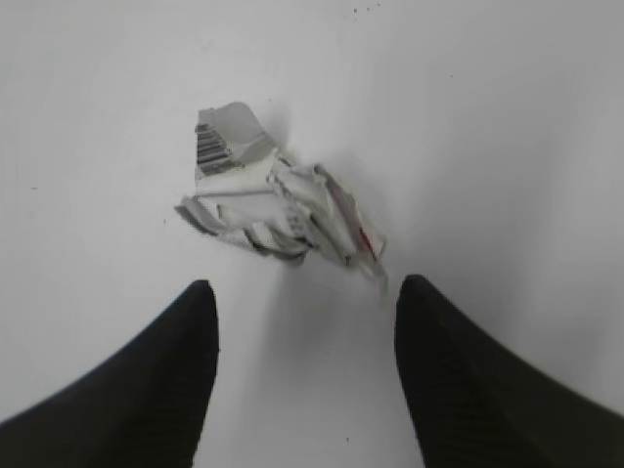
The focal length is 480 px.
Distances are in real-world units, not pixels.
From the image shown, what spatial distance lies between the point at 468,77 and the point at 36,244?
0.165 meters

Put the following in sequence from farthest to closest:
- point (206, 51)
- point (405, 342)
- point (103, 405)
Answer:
point (206, 51) > point (405, 342) > point (103, 405)

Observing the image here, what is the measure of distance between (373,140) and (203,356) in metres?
0.100

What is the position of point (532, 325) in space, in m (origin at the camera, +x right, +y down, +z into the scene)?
(0.082, 0.034, 0.180)

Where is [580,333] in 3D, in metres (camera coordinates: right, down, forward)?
(0.100, 0.037, 0.181)

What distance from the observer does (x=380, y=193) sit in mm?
174

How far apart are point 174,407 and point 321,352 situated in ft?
0.318

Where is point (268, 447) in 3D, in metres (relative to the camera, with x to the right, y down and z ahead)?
(-0.016, 0.080, 0.183)

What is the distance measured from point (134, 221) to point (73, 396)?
10.8 cm

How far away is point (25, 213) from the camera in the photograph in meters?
0.172

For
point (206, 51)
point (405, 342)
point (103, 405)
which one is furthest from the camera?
point (206, 51)

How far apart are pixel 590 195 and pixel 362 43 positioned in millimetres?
99

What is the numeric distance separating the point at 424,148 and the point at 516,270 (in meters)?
0.056

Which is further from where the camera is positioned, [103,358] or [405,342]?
[103,358]

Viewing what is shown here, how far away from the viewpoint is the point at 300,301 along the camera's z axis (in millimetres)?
177

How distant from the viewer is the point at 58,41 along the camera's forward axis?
166 millimetres

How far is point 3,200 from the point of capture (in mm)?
171

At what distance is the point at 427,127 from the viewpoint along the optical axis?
6.75 inches

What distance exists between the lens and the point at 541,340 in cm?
18.1

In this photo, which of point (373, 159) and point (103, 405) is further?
point (373, 159)

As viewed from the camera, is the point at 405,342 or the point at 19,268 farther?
the point at 19,268

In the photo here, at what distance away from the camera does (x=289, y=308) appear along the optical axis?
178mm

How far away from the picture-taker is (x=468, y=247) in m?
0.176
